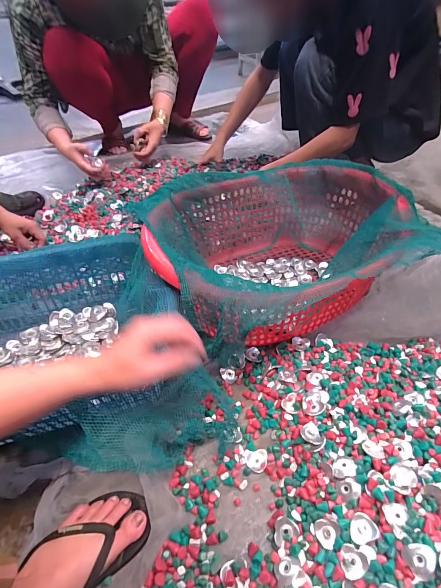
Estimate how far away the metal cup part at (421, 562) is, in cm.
40.7
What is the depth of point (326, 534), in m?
0.450
